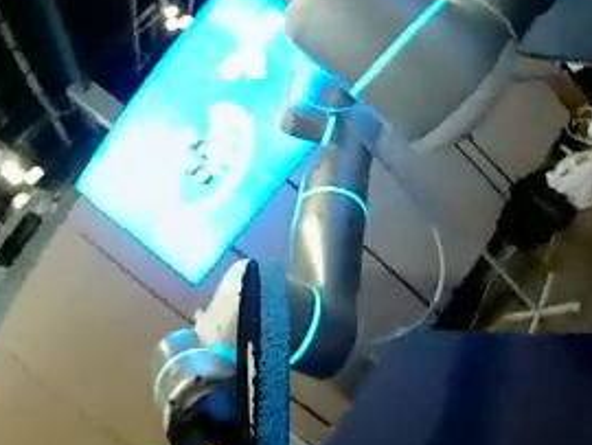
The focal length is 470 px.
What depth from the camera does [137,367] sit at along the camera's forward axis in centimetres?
211.2

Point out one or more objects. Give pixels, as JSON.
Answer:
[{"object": "insole", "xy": [270, 391]}]

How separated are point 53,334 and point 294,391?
4.169ft

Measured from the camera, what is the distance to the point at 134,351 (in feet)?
6.929

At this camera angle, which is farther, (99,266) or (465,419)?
(99,266)

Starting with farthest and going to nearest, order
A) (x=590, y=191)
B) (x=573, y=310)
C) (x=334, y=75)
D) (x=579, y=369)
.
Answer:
(x=590, y=191) → (x=573, y=310) → (x=579, y=369) → (x=334, y=75)

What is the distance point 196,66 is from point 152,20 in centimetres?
503.5

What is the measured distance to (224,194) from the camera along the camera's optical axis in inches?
67.00

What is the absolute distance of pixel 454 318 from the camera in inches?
91.76

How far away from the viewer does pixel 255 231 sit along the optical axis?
2.147 m

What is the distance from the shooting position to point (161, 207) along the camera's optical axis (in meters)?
1.699

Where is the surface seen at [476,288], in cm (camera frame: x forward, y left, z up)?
(238.3, -99.0, -33.6)

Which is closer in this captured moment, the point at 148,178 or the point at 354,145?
the point at 354,145

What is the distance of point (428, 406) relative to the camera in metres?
0.759

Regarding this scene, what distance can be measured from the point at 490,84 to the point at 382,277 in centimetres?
205.0

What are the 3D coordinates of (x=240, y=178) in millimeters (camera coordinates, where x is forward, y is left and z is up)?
(1691, 203, 163)

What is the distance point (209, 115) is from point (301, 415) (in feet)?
5.021

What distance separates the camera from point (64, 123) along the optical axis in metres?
5.811
